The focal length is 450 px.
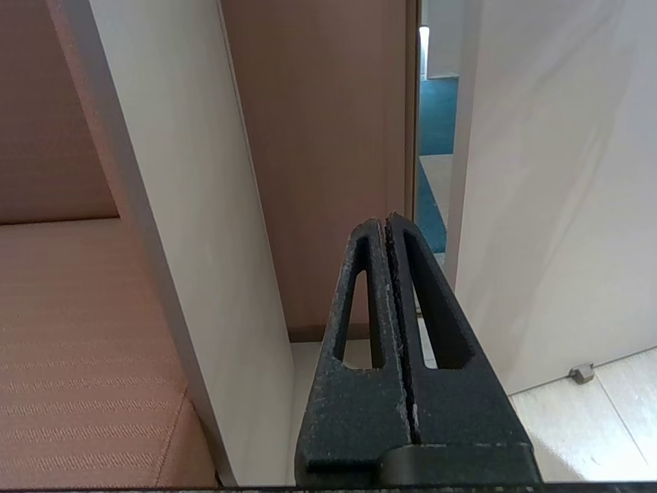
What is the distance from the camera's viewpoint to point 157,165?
43.0 centimetres

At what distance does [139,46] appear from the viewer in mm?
411

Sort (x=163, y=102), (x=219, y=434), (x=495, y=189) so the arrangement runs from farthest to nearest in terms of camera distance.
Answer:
(x=495, y=189) → (x=219, y=434) → (x=163, y=102)

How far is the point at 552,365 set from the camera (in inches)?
34.94

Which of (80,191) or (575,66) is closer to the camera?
(575,66)

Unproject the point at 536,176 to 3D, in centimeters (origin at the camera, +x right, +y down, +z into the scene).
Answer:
(30.2, -10.2, 63.2)

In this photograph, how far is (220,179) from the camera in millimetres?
615

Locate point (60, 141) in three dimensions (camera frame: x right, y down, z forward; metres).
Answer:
(-0.467, -0.183, 0.787)

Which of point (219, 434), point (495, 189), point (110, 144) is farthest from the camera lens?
point (495, 189)

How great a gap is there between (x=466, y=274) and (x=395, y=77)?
0.356 metres

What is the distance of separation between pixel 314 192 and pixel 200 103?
1.165ft

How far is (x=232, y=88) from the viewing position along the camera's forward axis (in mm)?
715

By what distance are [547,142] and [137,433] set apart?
2.045 feet

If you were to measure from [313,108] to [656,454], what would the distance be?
88.2 cm

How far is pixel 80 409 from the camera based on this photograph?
19.31 inches

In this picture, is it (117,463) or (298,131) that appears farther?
(298,131)

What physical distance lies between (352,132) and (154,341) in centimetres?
49.2

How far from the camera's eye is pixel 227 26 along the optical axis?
69.6 centimetres

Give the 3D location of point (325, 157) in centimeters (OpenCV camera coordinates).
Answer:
(-0.5, -16.7, 84.1)

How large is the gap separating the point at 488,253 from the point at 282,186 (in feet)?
1.313

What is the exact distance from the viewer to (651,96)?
1.959 ft

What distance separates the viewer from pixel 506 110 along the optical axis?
1.862 ft
